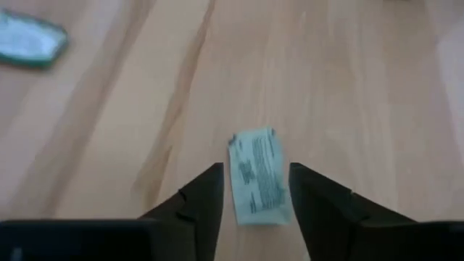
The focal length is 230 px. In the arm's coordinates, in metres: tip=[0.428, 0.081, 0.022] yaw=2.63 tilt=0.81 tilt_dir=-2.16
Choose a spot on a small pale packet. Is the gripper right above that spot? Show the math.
Small pale packet: pixel (260, 177)
Spot straight below the gripper: (247, 186)
Offset right in the picture ≈ 0.008 m
Offset up in the picture ≈ 0.004 m
Picture right, in the arm's axes = (cos(yaw), sin(yaw)) = (cos(2.63), sin(2.63)) = (-0.872, 0.490)
Picture up, in the arm's axes = (-sin(yaw), cos(yaw)) = (-0.490, -0.872)
Move = offset right * picture right + offset up * picture up = 0.008 * (-0.872, 0.490) + 0.004 * (-0.490, -0.872) = (-0.009, 0.000) m
New position = tip + move = (0.428, 0.081) + (-0.009, 0.000) = (0.419, 0.081) m
Length of the move = sqrt((-0.009)^2 + 0.000^2) = 0.009 m
Lined up (within 0.02 m)? 0.009 < 0.02, so yes
